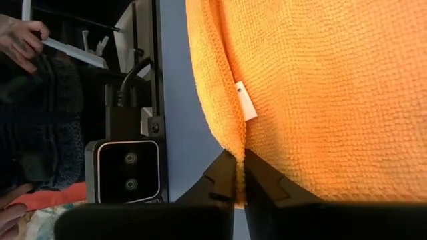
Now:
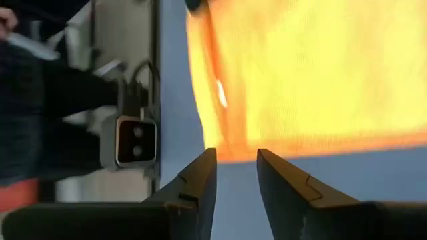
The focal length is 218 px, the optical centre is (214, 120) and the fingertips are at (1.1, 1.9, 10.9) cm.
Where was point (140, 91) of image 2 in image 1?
[136, 100]
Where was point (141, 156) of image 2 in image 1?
[137, 191]
